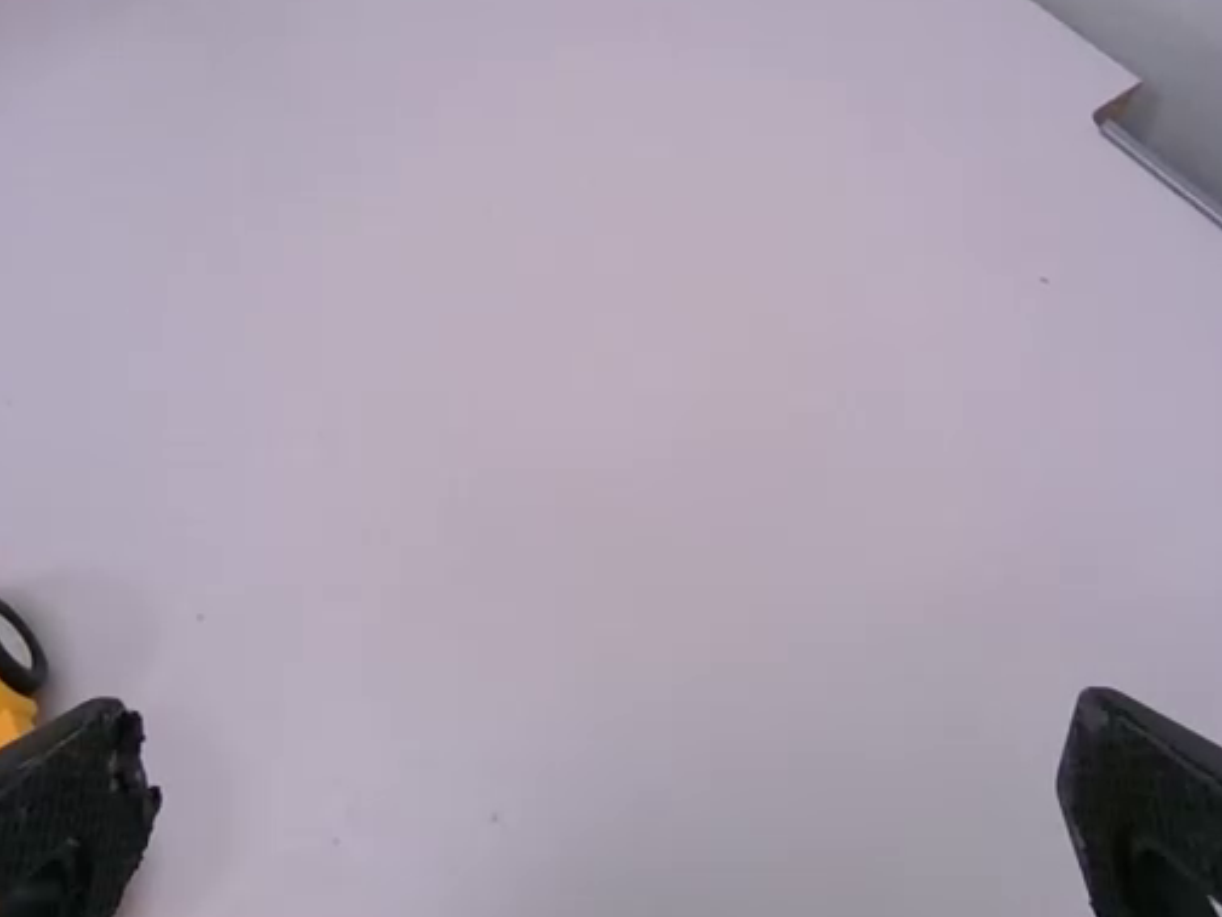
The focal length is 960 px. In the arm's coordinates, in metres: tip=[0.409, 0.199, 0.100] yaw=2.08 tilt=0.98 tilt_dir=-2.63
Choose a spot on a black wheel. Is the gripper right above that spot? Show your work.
Black wheel: pixel (3, 639)
Going straight down, the gripper lands at: (612, 862)
Error right in the picture: about -0.145 m
Error up in the picture: about 0.048 m
Picture right, in the arm's axes = (cos(yaw), sin(yaw)) = (cos(2.08), sin(2.08)) = (-0.487, 0.873)
Picture up, in the arm's axes = (-sin(yaw), cos(yaw)) = (-0.873, -0.487)
Move = error right * picture right + error up * picture up = -0.145 * (-0.487, 0.873) + 0.048 * (-0.873, -0.487) = (0.029, -0.150) m
Target = tip + move = (0.409, 0.199) + (0.029, -0.150) = (0.438, 0.049) m
Length of the move = sqrt(0.029^2 + (-0.150)^2) = 0.153 m
Lined up (within 0.02 m)? 0.153 >= 0.02, so no
